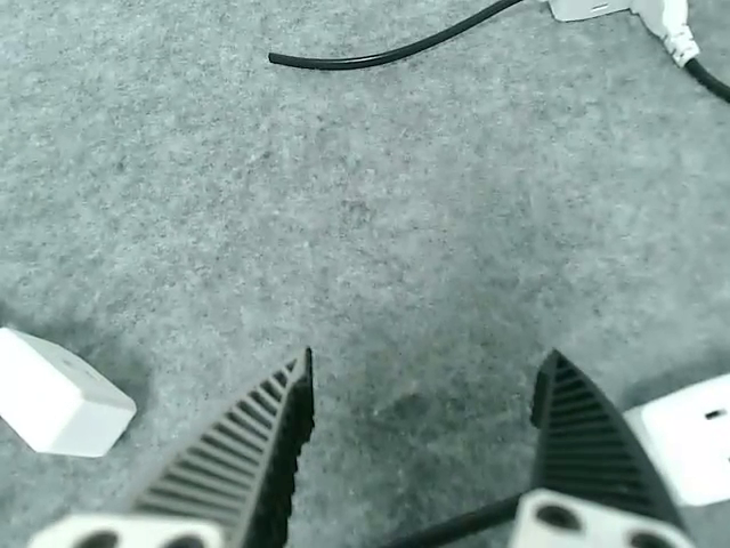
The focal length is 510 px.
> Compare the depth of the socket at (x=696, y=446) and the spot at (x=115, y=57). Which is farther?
the spot at (x=115, y=57)
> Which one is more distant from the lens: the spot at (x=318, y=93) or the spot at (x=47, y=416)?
the spot at (x=318, y=93)
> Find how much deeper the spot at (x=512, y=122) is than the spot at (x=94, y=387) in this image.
around 5.0 centimeters
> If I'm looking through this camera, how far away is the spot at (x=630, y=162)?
around 20.3 centimeters
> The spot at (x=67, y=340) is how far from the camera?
around 19.9 centimeters
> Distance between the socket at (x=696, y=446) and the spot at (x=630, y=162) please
around 11.1 centimeters
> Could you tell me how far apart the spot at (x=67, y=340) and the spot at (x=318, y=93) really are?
around 14.9 centimeters
